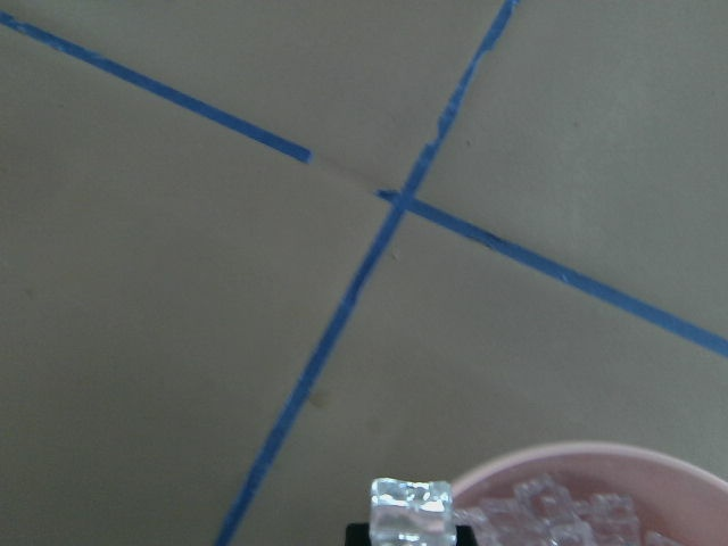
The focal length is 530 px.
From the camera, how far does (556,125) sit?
363mm

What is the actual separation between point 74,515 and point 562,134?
395mm

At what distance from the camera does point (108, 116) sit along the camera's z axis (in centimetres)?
38.9

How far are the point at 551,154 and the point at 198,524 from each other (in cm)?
32.4

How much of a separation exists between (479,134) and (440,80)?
0.052 m

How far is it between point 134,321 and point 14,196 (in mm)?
136

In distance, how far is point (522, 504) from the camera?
0.260m

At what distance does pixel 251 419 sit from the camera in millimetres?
322

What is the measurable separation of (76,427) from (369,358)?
188 mm

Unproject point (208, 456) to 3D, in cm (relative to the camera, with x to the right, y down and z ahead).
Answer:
(-9.5, 11.2, 31.8)

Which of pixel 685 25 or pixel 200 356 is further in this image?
pixel 685 25

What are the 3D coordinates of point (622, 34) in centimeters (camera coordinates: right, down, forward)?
(18.7, -17.2, 38.0)

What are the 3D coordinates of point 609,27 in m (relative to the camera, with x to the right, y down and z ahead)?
(0.178, -0.178, 0.383)

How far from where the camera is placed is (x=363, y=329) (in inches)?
13.12

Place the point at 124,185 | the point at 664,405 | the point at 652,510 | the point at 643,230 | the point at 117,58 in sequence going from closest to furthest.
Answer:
the point at 652,510, the point at 664,405, the point at 643,230, the point at 124,185, the point at 117,58

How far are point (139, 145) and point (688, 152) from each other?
0.381m

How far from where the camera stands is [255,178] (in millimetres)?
368

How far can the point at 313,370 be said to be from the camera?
328 mm

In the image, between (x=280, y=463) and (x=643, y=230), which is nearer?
(x=280, y=463)

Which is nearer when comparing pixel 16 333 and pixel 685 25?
pixel 16 333

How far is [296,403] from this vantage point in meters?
0.324

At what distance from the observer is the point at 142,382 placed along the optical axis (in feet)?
1.092

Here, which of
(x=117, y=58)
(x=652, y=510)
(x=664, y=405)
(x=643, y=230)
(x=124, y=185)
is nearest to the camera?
(x=652, y=510)
